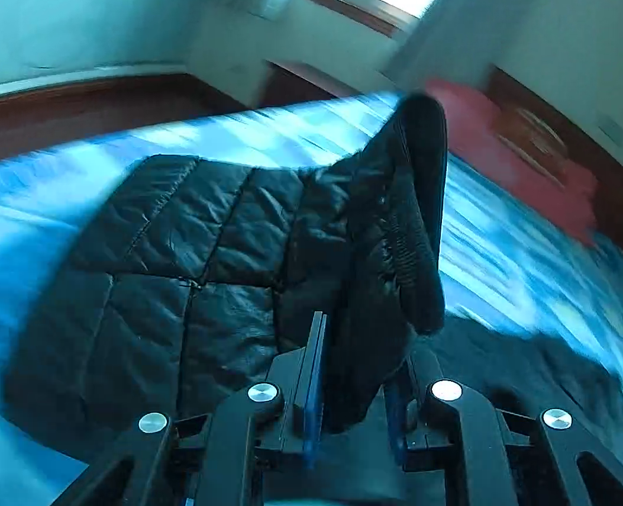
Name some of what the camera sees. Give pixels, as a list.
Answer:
- ribbed cuff (413, 216)
- jacket (161, 261)

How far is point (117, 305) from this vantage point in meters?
0.218

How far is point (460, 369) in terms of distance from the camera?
1.079 feet

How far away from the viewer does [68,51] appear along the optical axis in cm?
125.7

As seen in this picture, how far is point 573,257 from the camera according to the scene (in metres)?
0.930

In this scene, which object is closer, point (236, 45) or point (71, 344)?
point (71, 344)

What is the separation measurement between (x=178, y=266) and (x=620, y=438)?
58.0 cm

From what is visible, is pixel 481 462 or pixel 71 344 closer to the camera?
pixel 481 462

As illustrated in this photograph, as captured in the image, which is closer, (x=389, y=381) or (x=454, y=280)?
(x=389, y=381)

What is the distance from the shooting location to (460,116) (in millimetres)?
1215

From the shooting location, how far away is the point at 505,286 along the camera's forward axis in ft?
1.859

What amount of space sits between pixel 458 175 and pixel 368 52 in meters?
0.979

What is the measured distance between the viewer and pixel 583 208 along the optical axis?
1.142 m

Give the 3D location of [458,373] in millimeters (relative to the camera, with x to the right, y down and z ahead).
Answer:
(142, 121, 324)

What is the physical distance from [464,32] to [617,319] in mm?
1306

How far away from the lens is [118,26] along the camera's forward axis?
55.64 inches

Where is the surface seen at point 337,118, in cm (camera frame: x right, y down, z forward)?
(6.0, -33.6, 86.4)

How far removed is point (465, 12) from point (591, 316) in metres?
1.341
